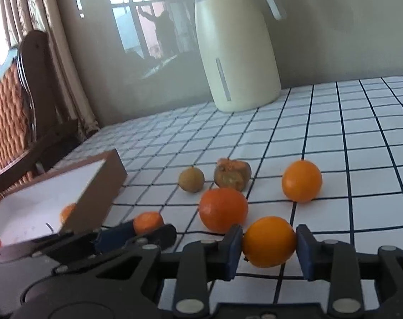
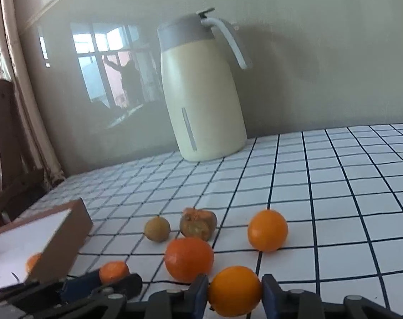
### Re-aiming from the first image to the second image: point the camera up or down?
up

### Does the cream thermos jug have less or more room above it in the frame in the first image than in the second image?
less

